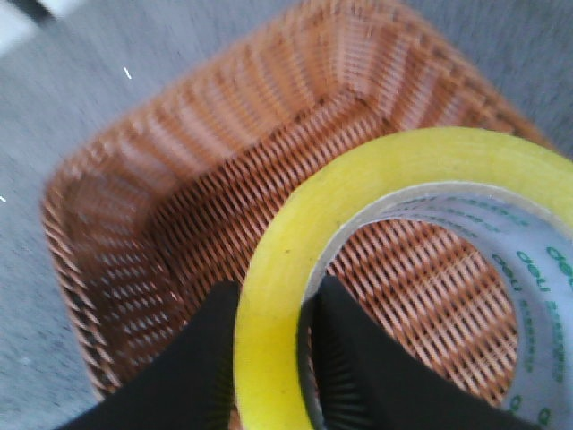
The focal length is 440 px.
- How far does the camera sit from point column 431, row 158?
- Point column 431, row 158 sits about 10.1cm away.
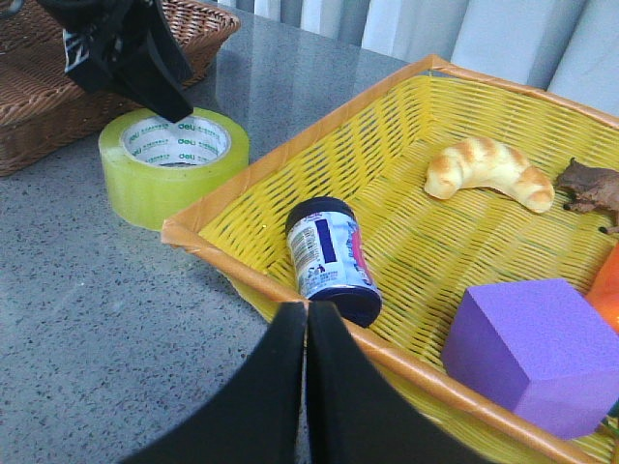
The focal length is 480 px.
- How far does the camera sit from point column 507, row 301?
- Point column 507, row 301 sits about 25.1cm away.
